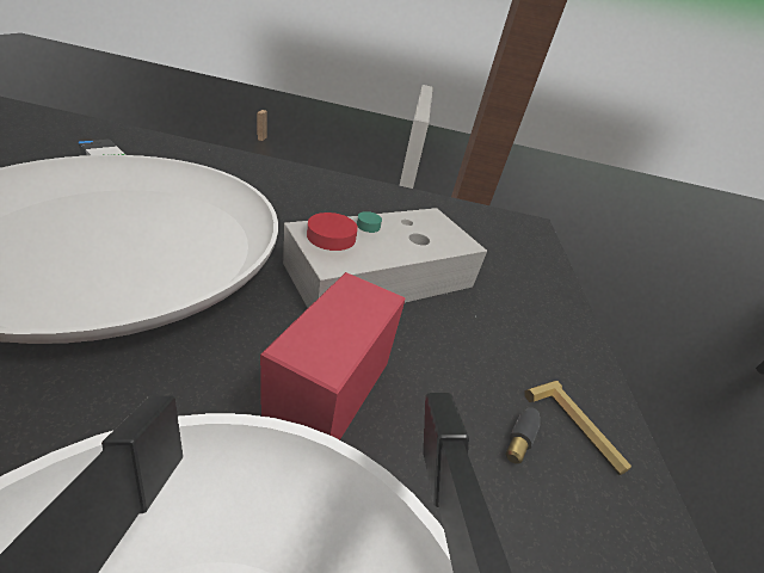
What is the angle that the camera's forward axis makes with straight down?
53 degrees
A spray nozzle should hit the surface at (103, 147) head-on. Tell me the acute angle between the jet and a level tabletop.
90 degrees
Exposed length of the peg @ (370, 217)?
0.008 m
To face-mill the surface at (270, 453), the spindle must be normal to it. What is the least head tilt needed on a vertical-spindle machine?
71 degrees
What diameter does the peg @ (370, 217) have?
0.020 m
